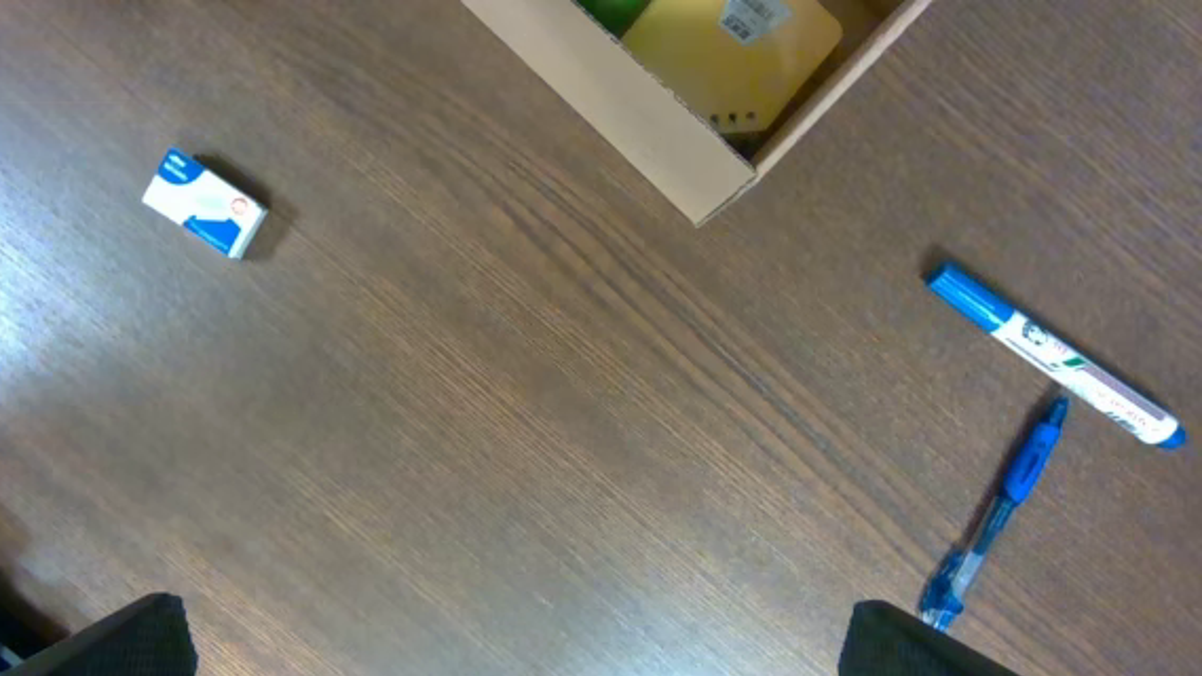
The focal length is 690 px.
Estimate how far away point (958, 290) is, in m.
0.320
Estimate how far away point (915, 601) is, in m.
0.342
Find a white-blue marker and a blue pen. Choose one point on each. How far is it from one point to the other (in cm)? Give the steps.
White-blue marker: pixel (983, 307), depth ≈ 31.9 cm
Blue pen: pixel (941, 601), depth ≈ 33.6 cm
Difference across the image ≈ 14.4 cm
Depth difference = 33.6 - 31.9 = 1.7 cm
Straight-line distance = sqrt(difference across the image^2 + depth difference^2) = sqrt(14.4^2 + 1.7^2) = 14.5 cm
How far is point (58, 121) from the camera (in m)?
0.347
